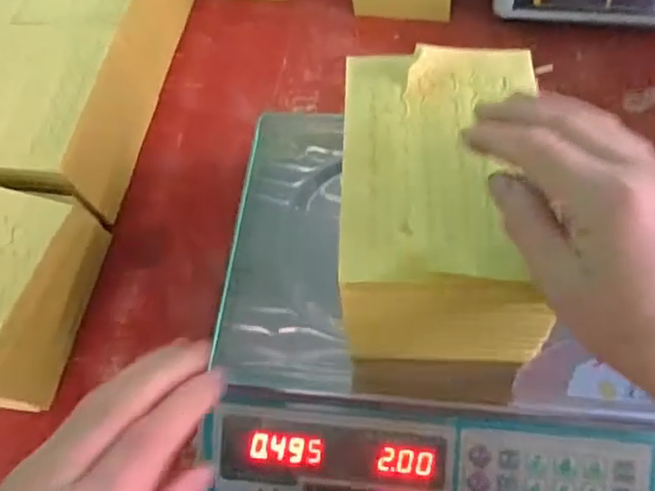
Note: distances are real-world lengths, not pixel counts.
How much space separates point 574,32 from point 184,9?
45.3cm

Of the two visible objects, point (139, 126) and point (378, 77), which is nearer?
point (378, 77)

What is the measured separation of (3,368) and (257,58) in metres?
0.398

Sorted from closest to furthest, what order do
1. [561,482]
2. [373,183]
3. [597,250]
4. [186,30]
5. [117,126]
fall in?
[597,250] → [373,183] → [561,482] → [117,126] → [186,30]

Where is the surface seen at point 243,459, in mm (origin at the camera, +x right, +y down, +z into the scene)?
(-56, 142, 417)

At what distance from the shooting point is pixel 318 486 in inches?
16.32

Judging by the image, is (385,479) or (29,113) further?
(29,113)

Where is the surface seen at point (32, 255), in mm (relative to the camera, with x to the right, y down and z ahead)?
(-219, 6, 446)

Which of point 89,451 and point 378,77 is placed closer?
point 89,451

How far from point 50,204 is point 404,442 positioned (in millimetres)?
316

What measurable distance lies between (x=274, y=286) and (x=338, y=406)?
95 mm

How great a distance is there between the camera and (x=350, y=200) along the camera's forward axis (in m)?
0.333

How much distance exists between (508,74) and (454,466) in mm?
256

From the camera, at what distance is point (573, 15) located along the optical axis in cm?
61.8

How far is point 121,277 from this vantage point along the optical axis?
1.765ft

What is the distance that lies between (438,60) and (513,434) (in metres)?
0.246

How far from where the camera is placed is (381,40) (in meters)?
0.644

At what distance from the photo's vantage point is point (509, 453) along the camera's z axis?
39.4cm

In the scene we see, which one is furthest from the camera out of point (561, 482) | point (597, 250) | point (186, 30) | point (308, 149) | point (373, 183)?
point (186, 30)

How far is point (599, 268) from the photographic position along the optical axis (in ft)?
0.780

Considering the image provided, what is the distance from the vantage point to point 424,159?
340 mm

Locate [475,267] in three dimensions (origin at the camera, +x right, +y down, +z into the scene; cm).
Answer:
(7.7, 1.0, 30.9)

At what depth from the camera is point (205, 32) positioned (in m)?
0.677
